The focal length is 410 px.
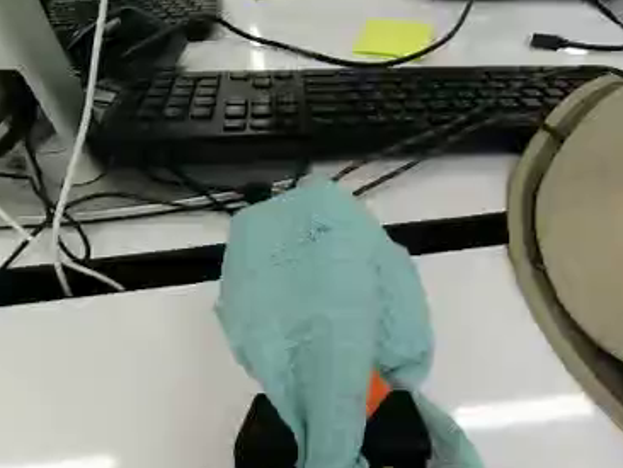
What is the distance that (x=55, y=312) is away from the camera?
0.240 metres

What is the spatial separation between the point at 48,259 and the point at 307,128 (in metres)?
0.192

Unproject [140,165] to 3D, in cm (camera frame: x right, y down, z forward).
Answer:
(-12.1, -4.6, 30.7)

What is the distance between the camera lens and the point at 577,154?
0.953 ft

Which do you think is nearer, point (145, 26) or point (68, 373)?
point (68, 373)

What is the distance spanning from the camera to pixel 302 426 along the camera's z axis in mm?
111

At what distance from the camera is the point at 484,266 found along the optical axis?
0.257 meters

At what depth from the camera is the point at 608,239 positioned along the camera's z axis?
24.5 cm

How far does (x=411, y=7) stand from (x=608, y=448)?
0.540 metres

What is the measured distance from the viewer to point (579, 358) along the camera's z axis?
0.663ft

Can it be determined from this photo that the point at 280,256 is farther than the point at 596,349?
No

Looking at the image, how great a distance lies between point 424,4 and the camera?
566mm

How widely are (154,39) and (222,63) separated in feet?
0.240

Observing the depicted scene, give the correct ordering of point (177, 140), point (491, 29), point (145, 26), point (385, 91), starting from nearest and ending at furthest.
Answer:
point (177, 140)
point (385, 91)
point (145, 26)
point (491, 29)

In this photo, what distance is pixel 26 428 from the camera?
188mm

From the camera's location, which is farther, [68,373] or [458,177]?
[458,177]

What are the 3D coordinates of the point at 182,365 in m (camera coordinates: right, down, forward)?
(-0.069, 0.070, 0.211)

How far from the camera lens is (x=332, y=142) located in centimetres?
30.9

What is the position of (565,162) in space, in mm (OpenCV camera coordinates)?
(177, -49, 289)

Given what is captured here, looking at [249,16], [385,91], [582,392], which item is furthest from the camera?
[249,16]

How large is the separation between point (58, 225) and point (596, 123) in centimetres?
36.6

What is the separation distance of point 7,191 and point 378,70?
0.305 metres

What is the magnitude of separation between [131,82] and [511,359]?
0.349 metres
